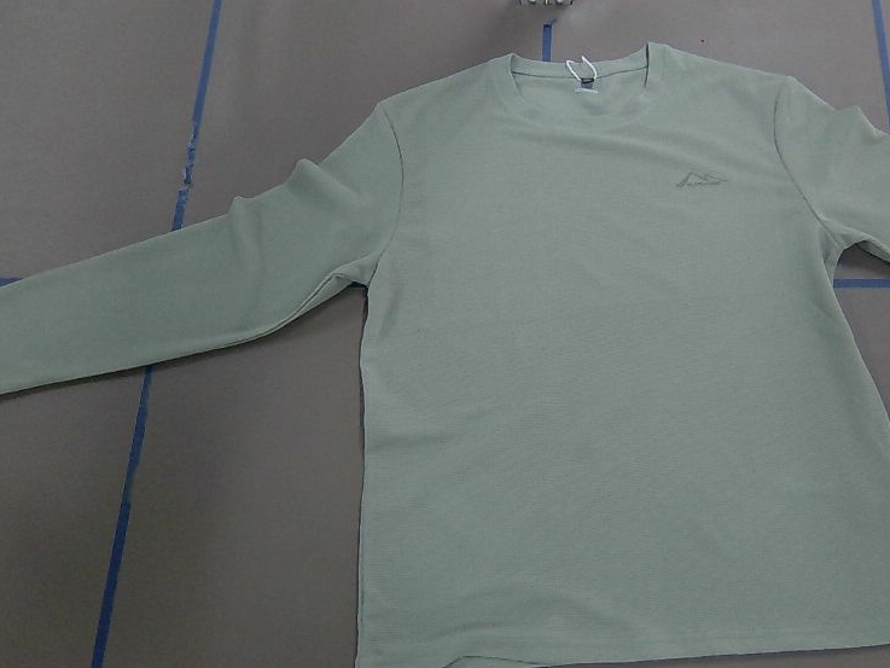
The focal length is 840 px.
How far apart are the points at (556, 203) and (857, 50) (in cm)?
42.6
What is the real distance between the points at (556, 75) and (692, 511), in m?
0.531
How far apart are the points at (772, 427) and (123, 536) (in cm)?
63.4
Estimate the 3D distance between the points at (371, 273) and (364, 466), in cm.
20.6
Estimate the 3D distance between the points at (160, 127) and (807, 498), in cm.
82.5
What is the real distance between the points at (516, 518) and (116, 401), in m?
0.423
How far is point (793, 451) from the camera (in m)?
0.836
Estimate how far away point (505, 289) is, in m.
0.893
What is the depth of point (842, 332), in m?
0.864
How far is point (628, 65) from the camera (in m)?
0.995
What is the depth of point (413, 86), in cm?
98.7
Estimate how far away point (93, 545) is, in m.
0.796
